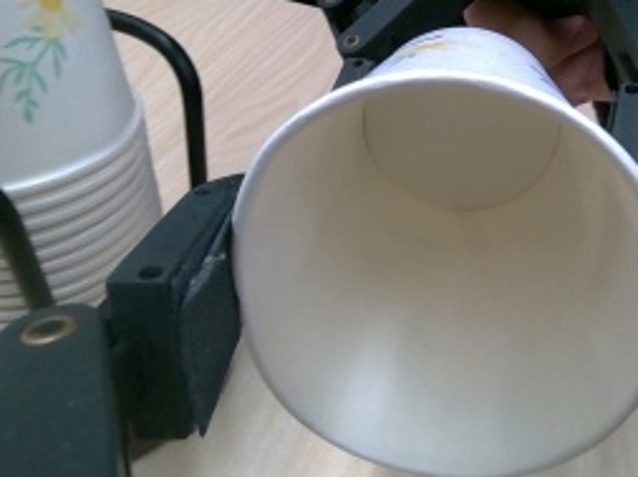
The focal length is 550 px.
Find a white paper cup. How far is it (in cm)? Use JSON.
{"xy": [455, 251], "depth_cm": 13.5}
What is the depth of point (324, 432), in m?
0.09
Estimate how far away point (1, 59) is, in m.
0.12
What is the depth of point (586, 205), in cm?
10.3
